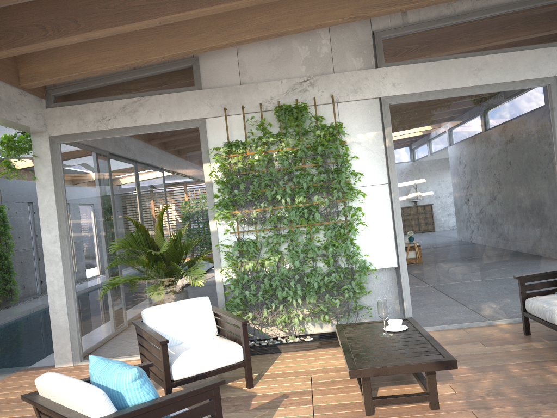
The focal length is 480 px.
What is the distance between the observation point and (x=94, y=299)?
5579mm

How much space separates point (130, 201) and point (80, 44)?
1.74 metres

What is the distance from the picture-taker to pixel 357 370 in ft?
10.5

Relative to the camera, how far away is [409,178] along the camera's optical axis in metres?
5.42

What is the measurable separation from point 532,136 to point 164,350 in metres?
4.47

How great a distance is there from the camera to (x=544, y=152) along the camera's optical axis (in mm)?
5354

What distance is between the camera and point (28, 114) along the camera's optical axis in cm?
521

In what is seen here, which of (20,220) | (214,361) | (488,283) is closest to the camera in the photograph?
(214,361)

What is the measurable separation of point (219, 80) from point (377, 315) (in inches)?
127

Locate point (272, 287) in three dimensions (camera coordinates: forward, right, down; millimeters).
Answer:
(5539, -72, 903)

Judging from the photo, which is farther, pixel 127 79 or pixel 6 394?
pixel 127 79

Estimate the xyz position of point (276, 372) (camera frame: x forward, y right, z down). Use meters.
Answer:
(4.56, -0.02, 1.54)

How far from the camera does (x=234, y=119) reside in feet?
18.0

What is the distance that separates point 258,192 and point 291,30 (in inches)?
67.9

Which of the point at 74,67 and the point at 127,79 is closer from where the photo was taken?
the point at 74,67

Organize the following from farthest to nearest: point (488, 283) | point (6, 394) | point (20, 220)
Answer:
point (20, 220), point (488, 283), point (6, 394)

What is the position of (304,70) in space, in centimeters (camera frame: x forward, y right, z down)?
(546, 29, -157)

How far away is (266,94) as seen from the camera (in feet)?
17.8

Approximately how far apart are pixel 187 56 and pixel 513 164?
3867mm

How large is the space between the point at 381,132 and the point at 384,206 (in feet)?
2.73

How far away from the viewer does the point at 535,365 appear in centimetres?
401

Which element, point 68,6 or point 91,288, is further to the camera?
point 91,288

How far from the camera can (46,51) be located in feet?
16.5
